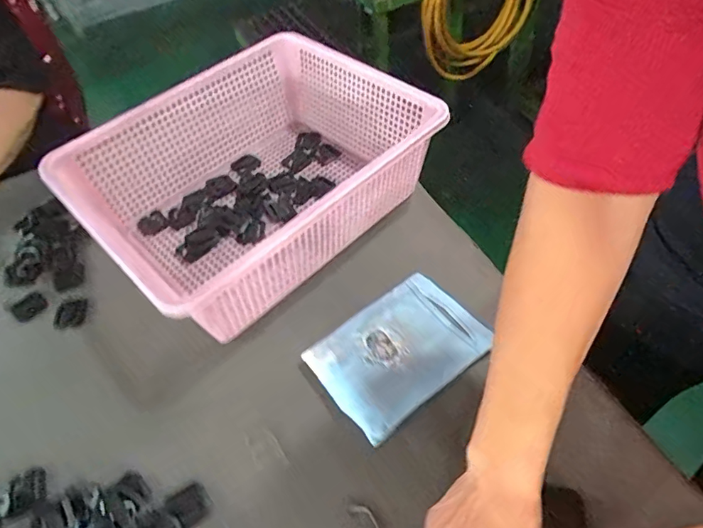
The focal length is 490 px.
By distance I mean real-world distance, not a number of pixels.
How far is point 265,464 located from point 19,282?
1.316ft

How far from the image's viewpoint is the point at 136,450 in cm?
46.4

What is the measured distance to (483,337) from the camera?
1.585ft

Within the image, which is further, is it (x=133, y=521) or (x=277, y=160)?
(x=277, y=160)

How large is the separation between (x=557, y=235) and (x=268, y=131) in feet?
1.782

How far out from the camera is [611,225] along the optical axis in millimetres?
301

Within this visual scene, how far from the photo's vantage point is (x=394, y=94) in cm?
63.4

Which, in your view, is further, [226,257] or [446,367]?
[226,257]

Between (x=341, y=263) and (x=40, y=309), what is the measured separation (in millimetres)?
362

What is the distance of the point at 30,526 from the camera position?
1.418ft

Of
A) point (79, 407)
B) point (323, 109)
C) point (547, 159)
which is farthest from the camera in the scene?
point (323, 109)

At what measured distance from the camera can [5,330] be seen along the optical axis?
0.561 meters

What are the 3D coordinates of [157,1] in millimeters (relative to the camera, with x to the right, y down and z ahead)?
(-828, -1121, 2082)

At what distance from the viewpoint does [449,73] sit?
1.585 m

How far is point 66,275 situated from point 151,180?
0.158 metres

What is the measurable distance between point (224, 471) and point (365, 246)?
0.964 ft

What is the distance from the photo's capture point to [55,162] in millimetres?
552

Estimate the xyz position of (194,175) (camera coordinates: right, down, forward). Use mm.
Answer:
(-221, -125, 686)

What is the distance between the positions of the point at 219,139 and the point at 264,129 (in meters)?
0.075

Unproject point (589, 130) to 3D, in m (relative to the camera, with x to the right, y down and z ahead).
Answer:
(0.137, -0.077, 0.281)

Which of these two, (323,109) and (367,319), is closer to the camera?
(367,319)

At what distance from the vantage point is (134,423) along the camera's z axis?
48.2cm

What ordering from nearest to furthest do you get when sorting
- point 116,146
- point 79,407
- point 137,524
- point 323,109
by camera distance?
point 137,524
point 79,407
point 116,146
point 323,109
